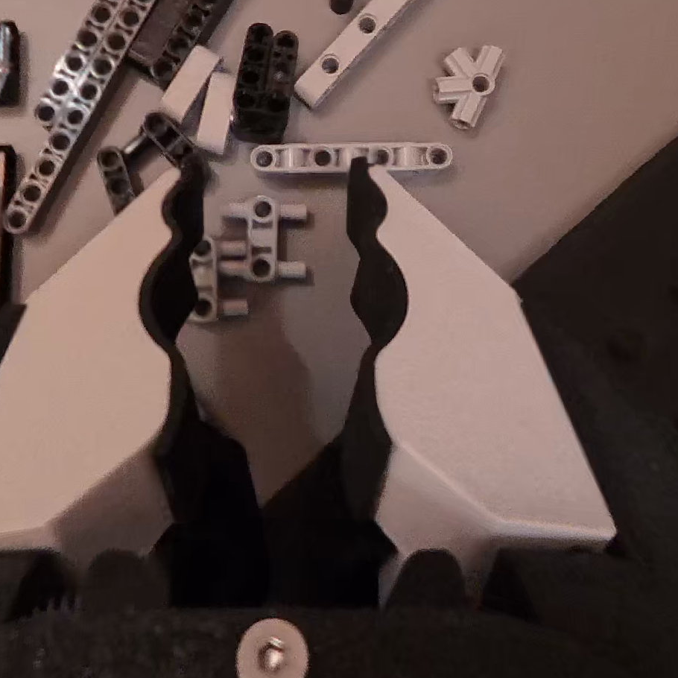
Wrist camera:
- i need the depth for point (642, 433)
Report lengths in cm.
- About 8.1 cm
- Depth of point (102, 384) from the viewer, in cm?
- About 7.9 cm
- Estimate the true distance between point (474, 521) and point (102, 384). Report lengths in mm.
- About 48 mm
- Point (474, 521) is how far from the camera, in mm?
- About 70 mm
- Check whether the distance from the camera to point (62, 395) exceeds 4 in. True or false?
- False
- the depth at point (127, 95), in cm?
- About 15.9 cm
